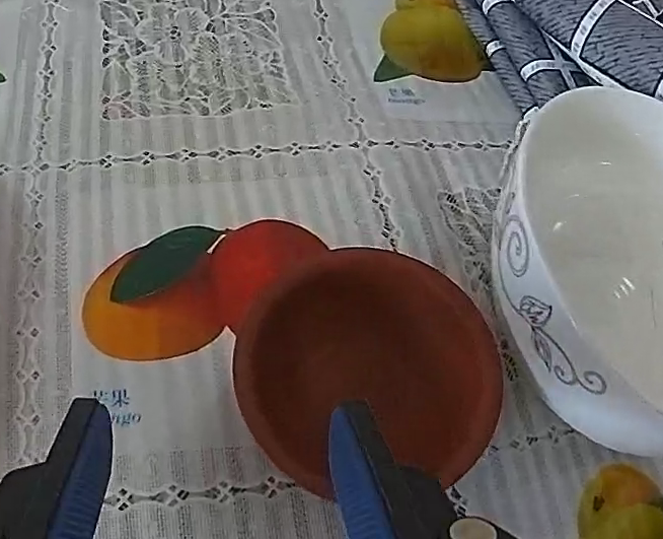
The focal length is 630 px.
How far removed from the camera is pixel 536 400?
7.80 inches

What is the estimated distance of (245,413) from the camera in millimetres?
147

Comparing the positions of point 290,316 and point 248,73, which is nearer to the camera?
point 290,316

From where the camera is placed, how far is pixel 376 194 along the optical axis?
0.227 m

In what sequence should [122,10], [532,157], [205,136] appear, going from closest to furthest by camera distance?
[532,157] < [205,136] < [122,10]

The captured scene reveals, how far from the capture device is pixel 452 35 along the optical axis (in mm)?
287

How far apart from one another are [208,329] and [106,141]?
3.38 inches

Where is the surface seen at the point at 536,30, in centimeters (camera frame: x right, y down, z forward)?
(9.6, -10.5, 25.6)

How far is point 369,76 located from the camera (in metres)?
0.262

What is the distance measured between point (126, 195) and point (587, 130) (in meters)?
0.160

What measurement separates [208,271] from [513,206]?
0.097 m

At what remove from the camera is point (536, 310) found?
6.11 inches

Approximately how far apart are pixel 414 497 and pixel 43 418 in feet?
0.393

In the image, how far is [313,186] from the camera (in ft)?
0.735

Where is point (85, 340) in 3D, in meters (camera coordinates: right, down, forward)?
(-0.073, 0.022, 0.177)

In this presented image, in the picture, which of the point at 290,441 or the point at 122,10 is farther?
the point at 122,10

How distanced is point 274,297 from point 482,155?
12.8 cm

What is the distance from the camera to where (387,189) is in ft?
0.755

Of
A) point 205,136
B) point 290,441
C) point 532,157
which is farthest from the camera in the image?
point 205,136

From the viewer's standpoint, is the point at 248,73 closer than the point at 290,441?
No

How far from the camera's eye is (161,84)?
239 mm

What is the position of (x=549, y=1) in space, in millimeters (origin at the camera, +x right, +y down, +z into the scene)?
(97, -111, 238)

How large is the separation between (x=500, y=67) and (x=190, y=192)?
0.157 m
